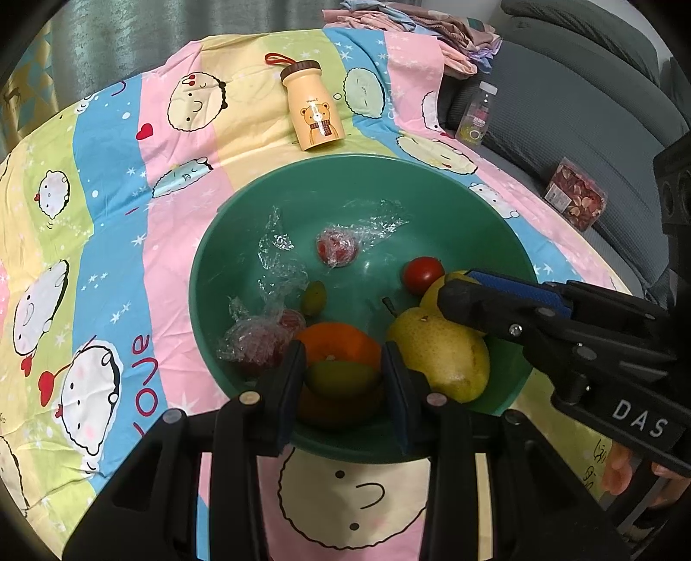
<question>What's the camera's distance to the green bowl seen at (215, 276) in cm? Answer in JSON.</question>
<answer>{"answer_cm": 14.2}</answer>
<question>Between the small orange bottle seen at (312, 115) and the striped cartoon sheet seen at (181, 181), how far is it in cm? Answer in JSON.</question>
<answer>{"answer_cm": 21.8}</answer>
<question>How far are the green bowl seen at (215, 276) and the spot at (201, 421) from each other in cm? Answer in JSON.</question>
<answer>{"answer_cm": 9.4}</answer>
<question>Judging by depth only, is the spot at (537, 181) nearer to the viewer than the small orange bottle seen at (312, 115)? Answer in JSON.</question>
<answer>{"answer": false}</answer>
